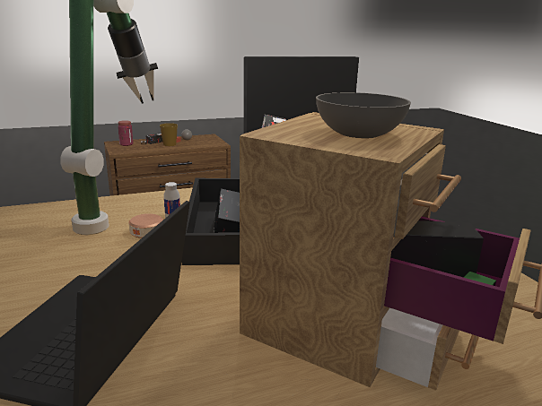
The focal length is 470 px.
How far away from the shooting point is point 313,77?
2574 millimetres

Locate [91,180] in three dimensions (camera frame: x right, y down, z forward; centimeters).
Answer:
(-44.6, -5.6, 116.8)

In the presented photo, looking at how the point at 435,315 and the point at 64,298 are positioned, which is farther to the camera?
the point at 64,298

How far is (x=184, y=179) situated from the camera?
2.397 metres

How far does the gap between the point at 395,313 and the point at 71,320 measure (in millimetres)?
588

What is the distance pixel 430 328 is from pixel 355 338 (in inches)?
7.81

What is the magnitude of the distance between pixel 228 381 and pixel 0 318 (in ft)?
1.490

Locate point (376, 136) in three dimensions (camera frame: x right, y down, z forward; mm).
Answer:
(160, -100, 710)

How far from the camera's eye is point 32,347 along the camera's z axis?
0.769 meters

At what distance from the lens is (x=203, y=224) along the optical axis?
1.265 meters

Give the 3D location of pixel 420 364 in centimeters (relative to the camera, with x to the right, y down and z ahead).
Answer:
(22.1, 23.9, 69.0)

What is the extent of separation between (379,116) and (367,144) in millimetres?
43

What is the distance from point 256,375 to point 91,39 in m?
0.845

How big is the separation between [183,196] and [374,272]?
3.027 feet

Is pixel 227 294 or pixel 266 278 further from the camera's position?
pixel 227 294

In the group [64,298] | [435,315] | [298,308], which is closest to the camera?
[435,315]

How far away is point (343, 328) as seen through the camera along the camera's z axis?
70.9 centimetres

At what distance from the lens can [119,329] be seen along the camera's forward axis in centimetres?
70.9

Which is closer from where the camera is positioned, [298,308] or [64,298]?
[298,308]

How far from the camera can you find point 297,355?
2.544ft

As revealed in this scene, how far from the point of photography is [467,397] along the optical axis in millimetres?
701

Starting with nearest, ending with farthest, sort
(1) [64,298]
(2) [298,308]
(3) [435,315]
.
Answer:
(3) [435,315]
(2) [298,308]
(1) [64,298]

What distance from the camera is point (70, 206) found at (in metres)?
1.368
